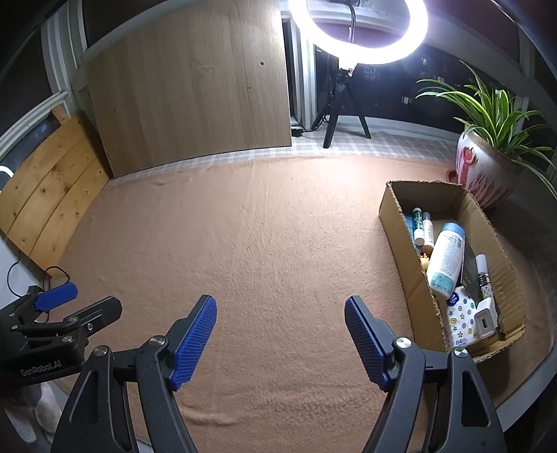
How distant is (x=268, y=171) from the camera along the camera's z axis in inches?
16.25

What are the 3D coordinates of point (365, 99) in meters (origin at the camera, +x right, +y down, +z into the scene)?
(0.253, -0.417, 0.494)

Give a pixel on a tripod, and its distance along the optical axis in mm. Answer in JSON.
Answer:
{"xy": [333, 116], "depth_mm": 419}

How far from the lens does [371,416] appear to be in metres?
0.156

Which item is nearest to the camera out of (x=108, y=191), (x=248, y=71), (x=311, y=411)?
(x=311, y=411)

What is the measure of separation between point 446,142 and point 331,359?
0.730m

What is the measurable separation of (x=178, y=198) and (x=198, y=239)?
5.25 inches

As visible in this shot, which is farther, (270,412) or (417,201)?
(417,201)

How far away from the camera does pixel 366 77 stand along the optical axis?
0.439 metres

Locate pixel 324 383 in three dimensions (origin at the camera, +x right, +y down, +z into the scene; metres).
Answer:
(0.048, 0.149, 0.189)

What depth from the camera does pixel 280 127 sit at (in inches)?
17.55

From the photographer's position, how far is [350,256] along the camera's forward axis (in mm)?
280

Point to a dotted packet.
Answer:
(461,320)

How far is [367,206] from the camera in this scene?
33.3cm

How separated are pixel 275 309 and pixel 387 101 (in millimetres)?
644

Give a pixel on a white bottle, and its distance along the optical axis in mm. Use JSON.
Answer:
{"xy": [445, 258], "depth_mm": 209}

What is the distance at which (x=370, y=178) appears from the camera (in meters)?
0.378

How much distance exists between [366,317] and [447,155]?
63.9 cm

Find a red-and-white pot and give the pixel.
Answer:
[484, 174]

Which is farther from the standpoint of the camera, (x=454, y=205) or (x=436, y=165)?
(x=436, y=165)

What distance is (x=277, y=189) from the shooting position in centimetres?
37.8

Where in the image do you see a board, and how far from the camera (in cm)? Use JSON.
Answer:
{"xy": [195, 87], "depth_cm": 37.1}

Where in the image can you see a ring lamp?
(358, 31)
